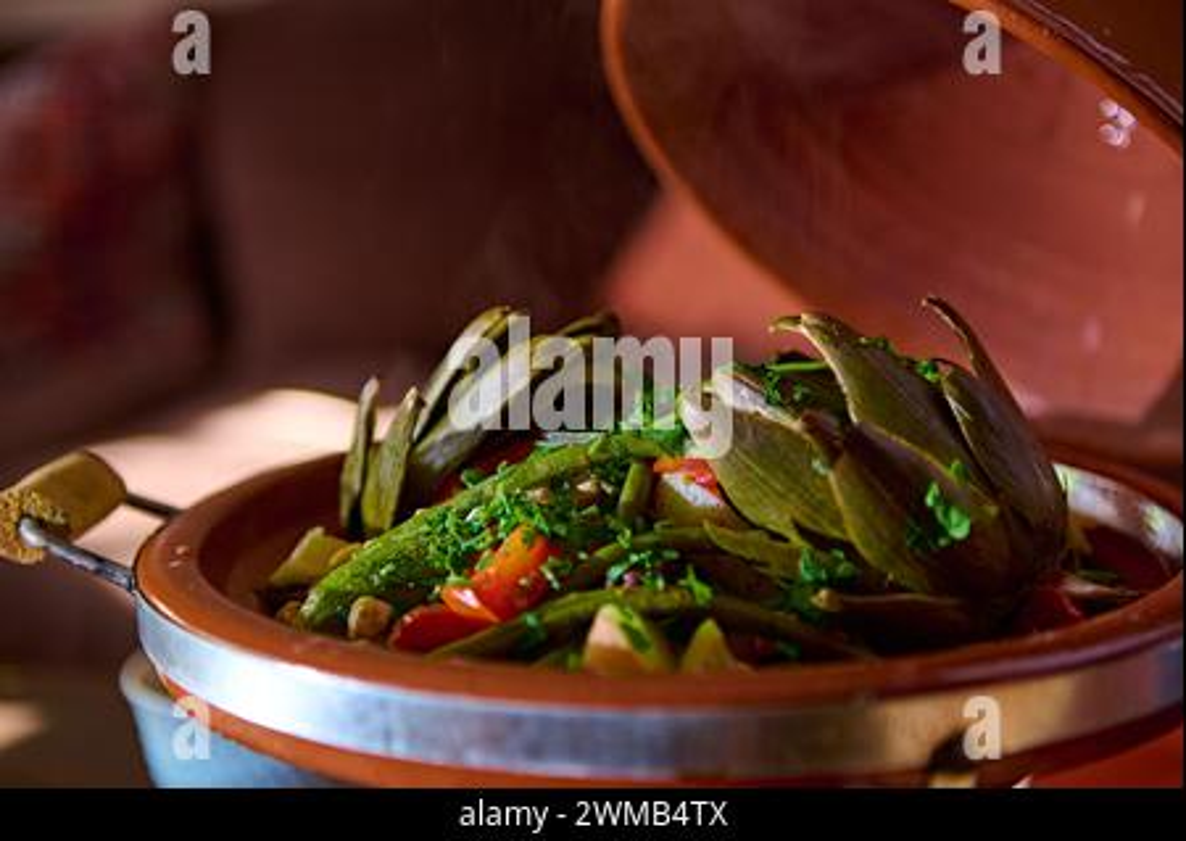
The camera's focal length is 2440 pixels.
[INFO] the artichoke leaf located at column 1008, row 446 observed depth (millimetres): 555
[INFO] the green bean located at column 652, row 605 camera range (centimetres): 53
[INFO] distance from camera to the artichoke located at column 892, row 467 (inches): 21
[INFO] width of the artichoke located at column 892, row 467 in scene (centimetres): 7
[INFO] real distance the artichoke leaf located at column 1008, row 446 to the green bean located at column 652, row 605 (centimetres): 9
